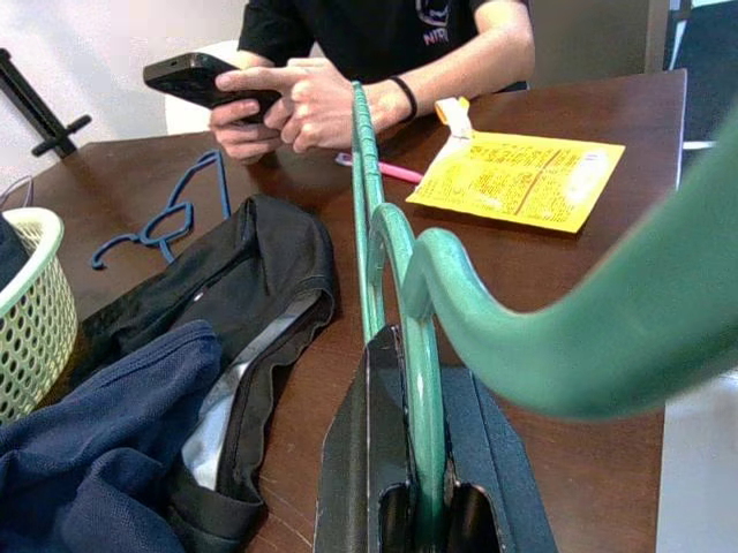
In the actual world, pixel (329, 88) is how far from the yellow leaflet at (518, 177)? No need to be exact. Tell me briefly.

~20 cm

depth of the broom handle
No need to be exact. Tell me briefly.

I can't spot any broom handle.

